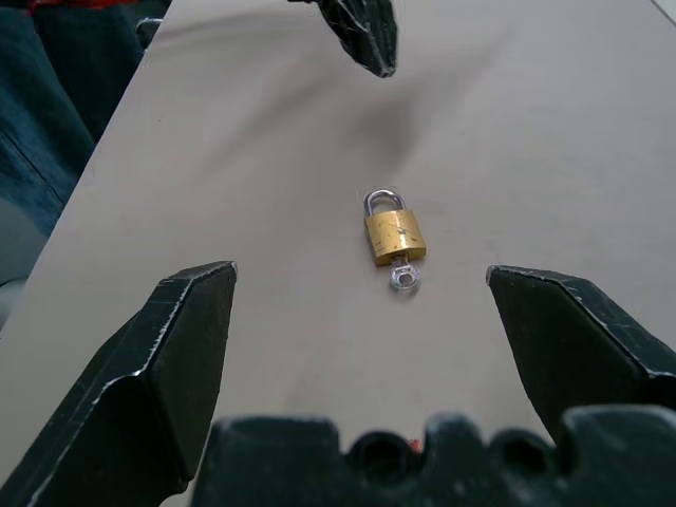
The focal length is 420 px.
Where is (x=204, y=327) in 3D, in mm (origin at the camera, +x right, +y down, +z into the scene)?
(-24, 14, 77)

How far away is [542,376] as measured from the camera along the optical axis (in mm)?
80

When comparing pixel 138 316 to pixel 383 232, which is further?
pixel 383 232

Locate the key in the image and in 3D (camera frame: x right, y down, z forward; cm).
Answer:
(404, 277), at (3.0, 1.0, 17.9)

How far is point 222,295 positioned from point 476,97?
21.1 centimetres

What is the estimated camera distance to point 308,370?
6.17 inches

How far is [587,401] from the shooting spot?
67 millimetres

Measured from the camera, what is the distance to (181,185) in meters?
0.228

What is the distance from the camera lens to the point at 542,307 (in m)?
0.079

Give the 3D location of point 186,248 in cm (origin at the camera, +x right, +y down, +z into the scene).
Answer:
(-7.1, -0.2, 20.0)

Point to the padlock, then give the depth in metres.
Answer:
[396, 236], 0.181 metres

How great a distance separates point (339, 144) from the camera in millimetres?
230

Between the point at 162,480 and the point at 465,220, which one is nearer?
the point at 162,480

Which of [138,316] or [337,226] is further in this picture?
[337,226]

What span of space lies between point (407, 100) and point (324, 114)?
0.049 m

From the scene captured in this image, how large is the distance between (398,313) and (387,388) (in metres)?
0.033

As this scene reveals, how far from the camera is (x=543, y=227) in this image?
190 millimetres

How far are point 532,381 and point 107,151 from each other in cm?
26.2

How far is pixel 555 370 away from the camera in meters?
0.076
